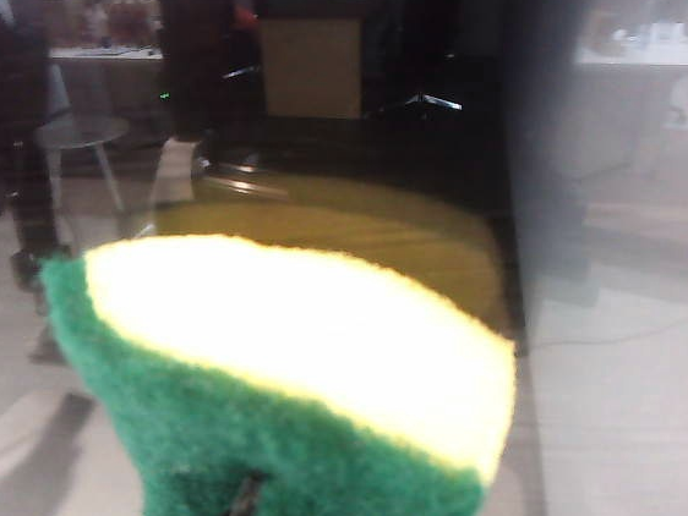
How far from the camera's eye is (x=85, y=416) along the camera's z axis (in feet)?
2.581

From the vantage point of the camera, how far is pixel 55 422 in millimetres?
778

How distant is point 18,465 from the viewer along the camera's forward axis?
717 mm

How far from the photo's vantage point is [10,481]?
27.34 inches

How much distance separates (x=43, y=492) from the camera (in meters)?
0.682

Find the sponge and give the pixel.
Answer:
(302, 380)

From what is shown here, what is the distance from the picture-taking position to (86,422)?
778 mm
